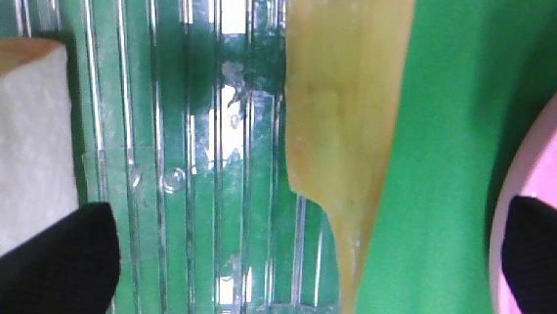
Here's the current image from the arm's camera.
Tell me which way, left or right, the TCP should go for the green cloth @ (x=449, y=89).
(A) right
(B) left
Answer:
A
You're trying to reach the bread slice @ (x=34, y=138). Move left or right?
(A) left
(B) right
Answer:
A
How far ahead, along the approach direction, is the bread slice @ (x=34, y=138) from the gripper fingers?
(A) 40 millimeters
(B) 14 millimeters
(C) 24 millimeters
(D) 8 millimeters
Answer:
A
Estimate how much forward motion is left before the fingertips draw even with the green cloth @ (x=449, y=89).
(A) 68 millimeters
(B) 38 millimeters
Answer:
A
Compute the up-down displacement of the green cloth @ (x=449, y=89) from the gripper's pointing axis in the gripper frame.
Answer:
Up 15 millimeters
